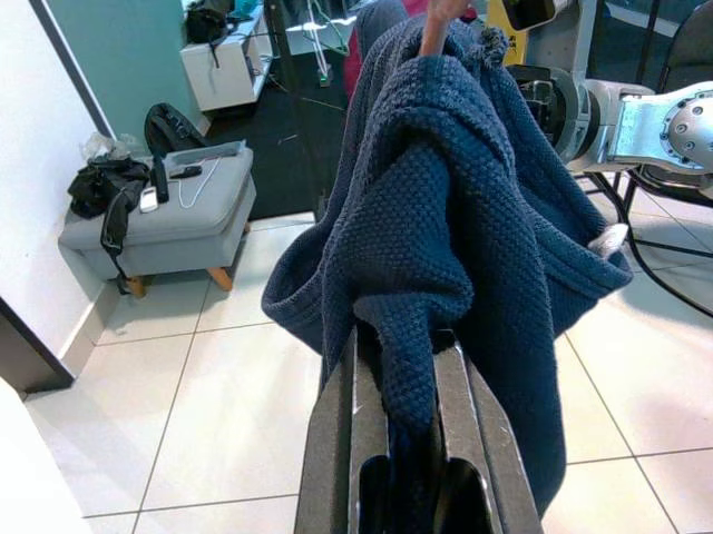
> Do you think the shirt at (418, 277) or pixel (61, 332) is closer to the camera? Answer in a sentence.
When the shirt at (418, 277) and pixel (61, 332) are compared by distance to the camera, the closer is the shirt at (418, 277).
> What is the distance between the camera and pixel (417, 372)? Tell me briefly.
The depth of pixel (417, 372) is 73 millimeters.
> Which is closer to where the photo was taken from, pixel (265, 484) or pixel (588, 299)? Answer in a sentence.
Of pixel (265, 484) and pixel (588, 299), nearest the camera position is pixel (588, 299).
